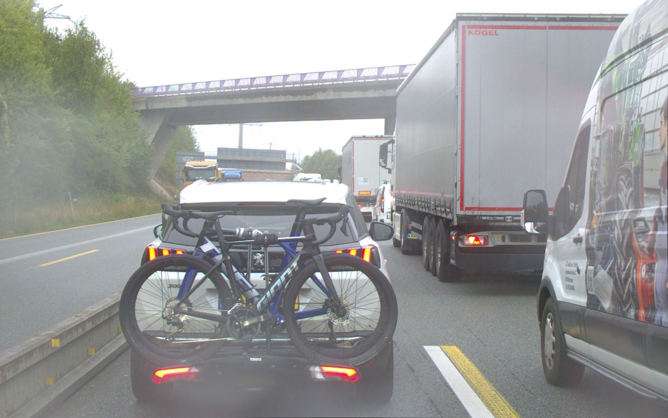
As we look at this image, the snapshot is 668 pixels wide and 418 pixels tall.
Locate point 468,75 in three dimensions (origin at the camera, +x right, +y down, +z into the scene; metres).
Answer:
(1.90, -1.78, 16.54)

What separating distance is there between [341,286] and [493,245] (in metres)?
9.66

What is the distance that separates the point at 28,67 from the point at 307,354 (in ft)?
181

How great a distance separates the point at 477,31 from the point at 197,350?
10.6 m

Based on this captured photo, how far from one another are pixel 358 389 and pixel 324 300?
757 mm

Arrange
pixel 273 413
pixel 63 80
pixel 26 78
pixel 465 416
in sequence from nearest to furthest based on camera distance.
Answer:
pixel 273 413 < pixel 465 416 < pixel 26 78 < pixel 63 80

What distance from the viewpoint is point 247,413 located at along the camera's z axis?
22.6ft

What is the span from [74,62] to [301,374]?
66756 mm

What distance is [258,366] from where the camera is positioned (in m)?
6.97

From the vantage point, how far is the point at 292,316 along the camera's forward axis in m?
6.97

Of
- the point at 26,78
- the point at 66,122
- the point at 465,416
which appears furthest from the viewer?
the point at 66,122

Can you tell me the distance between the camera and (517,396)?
884cm

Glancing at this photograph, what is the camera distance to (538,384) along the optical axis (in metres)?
9.43

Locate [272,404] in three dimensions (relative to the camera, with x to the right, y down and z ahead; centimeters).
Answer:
(-34, 115, 689)

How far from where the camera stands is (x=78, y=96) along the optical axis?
233ft

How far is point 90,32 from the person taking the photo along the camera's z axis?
70.4 metres

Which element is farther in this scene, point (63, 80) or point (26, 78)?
point (63, 80)

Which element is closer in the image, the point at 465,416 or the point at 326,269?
the point at 326,269

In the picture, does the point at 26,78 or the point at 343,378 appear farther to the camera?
the point at 26,78

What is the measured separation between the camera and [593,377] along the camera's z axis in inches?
346

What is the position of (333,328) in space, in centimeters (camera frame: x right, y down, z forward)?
(1, 77, 747)

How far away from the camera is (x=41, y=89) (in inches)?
2008

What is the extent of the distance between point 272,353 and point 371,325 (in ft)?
2.26
